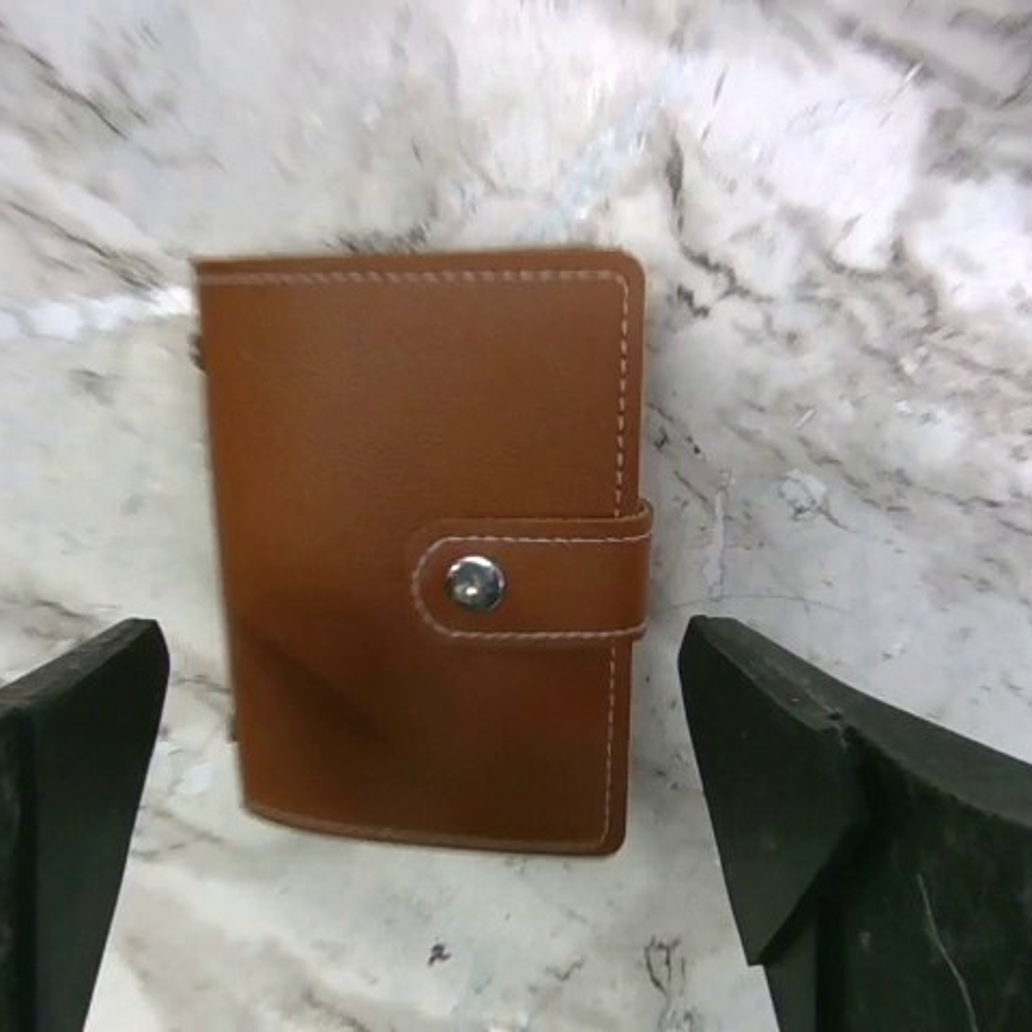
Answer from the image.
Could a parallel gripper set to 20 centimetres close around the card holder at (x=431, y=514)? Yes or no?
=> Yes.
Estimate the camera's range to the card holder at (x=431, y=514). Report lengths in cm.
=> 15.4 centimetres.
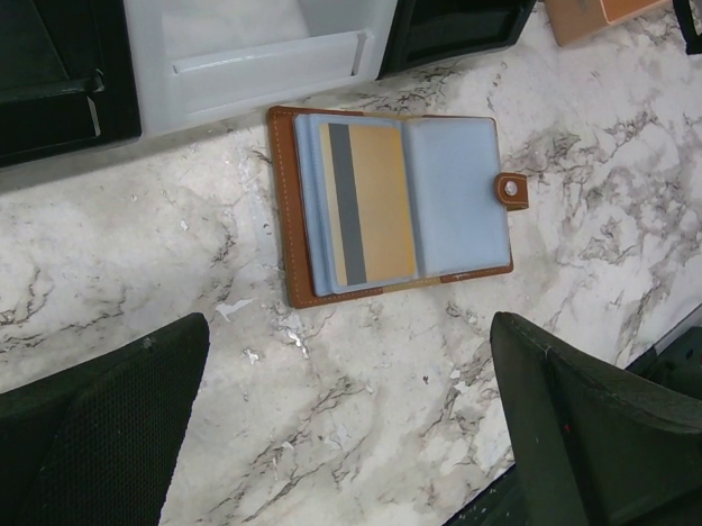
Estimate the camera's range to the brown card holder at (x=509, y=182). Report lengths in cm.
=> 30.5 centimetres.
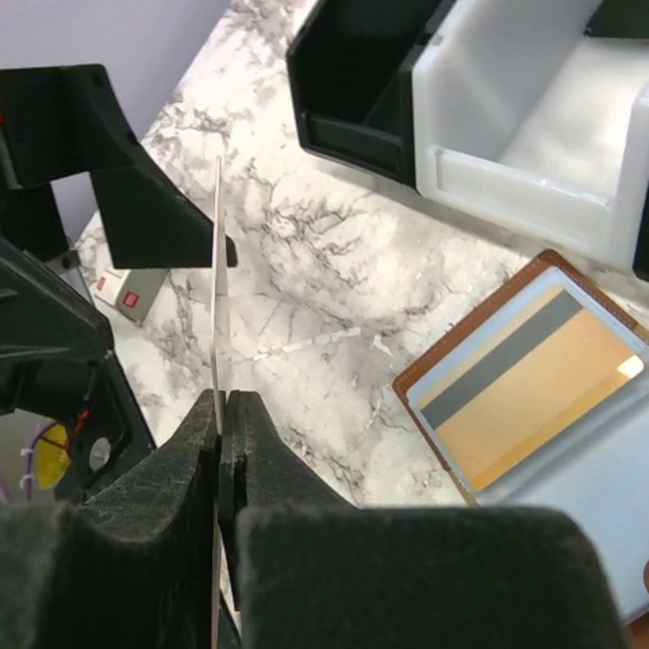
Estimate the camera's range to the gold credit card at (x=553, y=364). Report lengths in cm.
=> 24.9 centimetres.
